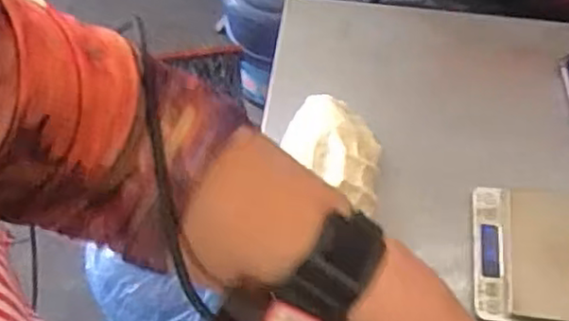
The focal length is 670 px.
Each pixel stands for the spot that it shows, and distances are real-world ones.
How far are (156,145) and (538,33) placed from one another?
41.9 cm

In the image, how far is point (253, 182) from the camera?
1.128 feet

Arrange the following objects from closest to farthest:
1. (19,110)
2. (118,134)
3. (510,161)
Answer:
1. (19,110)
2. (118,134)
3. (510,161)

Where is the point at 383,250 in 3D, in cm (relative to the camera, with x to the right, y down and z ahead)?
(5.1, 4.6, 34.6)

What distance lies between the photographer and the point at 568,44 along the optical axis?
1.958 ft

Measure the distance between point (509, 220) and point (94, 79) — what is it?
13.32 inches

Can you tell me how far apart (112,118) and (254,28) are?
0.96m

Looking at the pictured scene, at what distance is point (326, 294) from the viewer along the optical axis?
1.097ft

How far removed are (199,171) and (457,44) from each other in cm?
35.6

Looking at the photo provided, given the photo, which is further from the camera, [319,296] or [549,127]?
[549,127]

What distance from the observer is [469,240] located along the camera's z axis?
0.51 metres

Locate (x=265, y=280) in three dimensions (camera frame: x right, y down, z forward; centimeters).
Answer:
(-0.9, 6.0, 34.0)

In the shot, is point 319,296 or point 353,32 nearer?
point 319,296

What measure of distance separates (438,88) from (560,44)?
12.6cm

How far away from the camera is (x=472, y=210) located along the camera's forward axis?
1.703 feet

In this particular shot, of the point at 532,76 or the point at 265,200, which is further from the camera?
the point at 532,76

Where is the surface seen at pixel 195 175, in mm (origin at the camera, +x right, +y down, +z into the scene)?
(-42, 7, 324)

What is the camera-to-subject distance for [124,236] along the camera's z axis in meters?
0.34

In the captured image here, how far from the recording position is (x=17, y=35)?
0.27 metres

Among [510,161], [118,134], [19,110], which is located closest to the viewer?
[19,110]

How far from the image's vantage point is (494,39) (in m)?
0.60

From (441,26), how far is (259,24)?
26.16 inches

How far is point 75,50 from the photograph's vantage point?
0.30 meters
